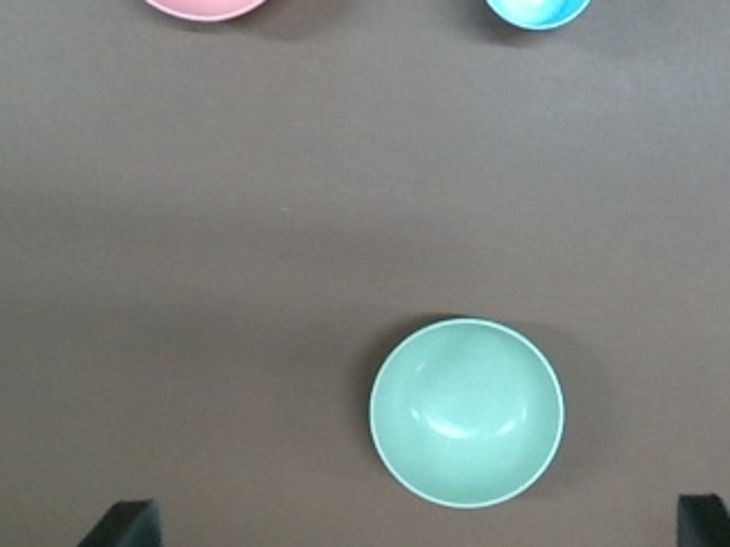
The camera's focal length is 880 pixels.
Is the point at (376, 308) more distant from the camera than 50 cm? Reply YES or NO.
YES
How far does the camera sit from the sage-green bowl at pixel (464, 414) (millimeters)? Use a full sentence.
The sage-green bowl at pixel (464, 414) sits 662 mm from the camera.
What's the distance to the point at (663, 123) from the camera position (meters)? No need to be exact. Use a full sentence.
From where the picture was taken, the point at (663, 123) is about 0.61 m away.
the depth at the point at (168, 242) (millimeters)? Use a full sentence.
The distance between the lens and the point at (168, 242) is 677 mm.
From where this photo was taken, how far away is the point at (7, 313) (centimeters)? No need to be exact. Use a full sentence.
From where the picture was taken, the point at (7, 313) is about 70 cm away.
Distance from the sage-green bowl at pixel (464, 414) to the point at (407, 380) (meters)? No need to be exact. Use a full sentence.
distance from the point at (407, 380) to the sage-green bowl at pixel (464, 414) is roughly 0.05 m
